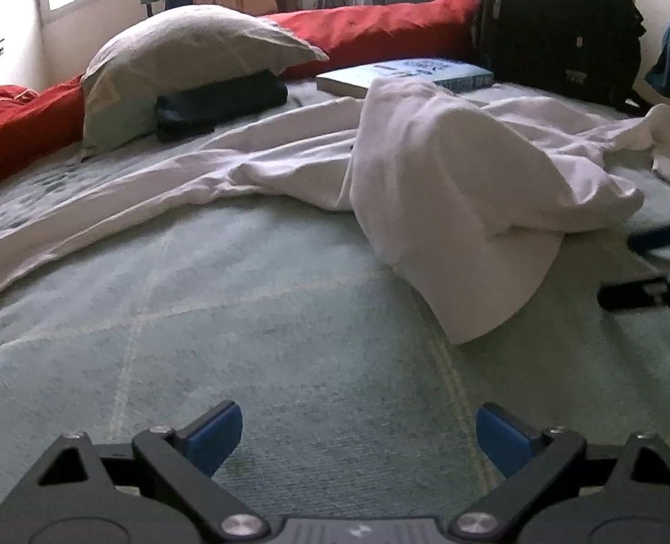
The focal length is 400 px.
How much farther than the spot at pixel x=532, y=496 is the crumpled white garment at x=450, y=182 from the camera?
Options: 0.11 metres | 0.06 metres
0.11 metres
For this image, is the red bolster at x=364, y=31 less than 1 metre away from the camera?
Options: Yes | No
Yes
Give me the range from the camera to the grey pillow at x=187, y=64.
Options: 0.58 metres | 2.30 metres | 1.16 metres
0.58 metres
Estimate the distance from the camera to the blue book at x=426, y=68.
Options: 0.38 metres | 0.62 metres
0.62 metres
